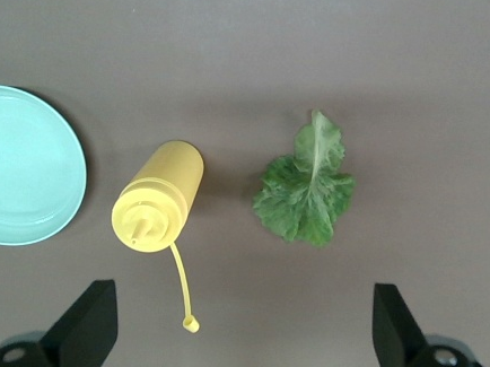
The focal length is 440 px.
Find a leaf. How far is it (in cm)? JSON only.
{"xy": [302, 200], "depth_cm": 53.8}
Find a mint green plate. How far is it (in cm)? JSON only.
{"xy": [0, 159], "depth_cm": 53.2}
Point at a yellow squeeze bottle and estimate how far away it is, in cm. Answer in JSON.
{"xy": [151, 210], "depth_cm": 37.4}
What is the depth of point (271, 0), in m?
0.498
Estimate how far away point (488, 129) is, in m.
0.536
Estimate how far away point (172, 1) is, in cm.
49.7
